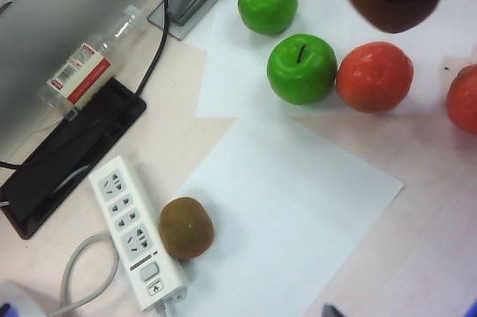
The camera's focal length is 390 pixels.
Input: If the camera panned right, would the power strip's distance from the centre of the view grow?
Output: yes
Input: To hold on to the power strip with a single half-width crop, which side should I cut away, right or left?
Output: right
